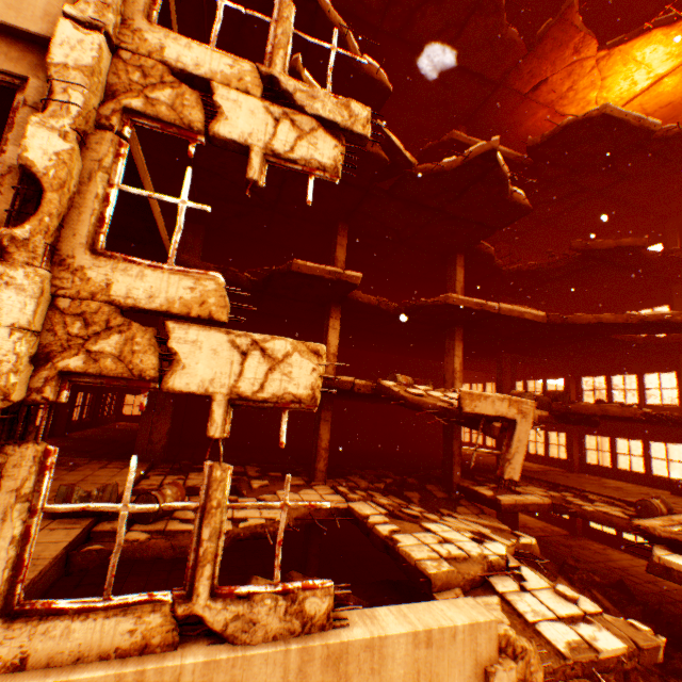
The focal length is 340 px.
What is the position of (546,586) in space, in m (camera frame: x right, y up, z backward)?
(3.36, -4.02, -5.59)

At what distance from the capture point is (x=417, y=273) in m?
16.0

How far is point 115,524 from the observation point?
19.5 feet

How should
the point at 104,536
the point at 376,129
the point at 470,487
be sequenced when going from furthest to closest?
the point at 470,487 > the point at 376,129 > the point at 104,536

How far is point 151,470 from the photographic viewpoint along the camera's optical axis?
33.9 ft

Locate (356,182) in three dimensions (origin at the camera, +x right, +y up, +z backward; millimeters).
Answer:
(452, 4630, -9977)

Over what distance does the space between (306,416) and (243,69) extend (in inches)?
636

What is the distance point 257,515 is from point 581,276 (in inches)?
620

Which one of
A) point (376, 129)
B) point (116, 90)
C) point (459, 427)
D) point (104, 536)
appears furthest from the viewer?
point (459, 427)

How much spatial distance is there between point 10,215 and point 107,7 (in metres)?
2.37

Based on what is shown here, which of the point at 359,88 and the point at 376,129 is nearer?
the point at 376,129

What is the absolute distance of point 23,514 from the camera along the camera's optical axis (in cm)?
275

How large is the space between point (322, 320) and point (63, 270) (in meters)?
11.1

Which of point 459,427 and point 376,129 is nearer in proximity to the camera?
point 376,129

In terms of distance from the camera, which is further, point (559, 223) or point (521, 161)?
point (559, 223)

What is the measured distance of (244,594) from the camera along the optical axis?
320 centimetres

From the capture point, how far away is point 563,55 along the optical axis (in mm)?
11688

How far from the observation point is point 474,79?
12.8m

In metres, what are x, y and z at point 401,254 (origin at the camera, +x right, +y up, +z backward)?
(2.52, 3.63, -14.27)

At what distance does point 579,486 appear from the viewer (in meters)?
13.3

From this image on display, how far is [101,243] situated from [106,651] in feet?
11.5

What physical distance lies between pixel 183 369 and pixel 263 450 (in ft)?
44.8

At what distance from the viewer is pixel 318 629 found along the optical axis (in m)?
3.31
